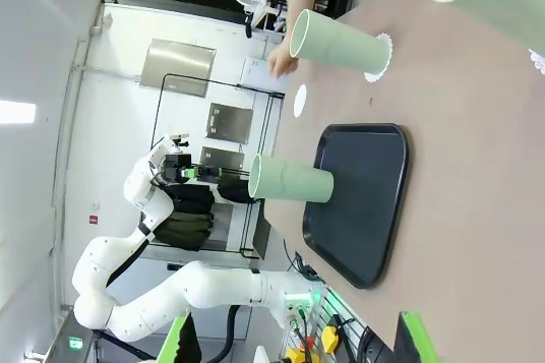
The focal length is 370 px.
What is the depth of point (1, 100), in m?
2.104
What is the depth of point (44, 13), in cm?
230.1
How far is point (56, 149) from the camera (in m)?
3.390
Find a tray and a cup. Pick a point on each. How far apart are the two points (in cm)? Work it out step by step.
Tray: pixel (350, 229), depth ≈ 64.7 cm
Cup: pixel (278, 178), depth ≈ 68.4 cm
Difference across the image ≈ 16.0 cm
Depth difference = 68.4 − 64.7 = 3.7 cm
Total distance = √(difference across the image² + depth difference²) = √(16.0² + 3.7²) = 16.4 cm
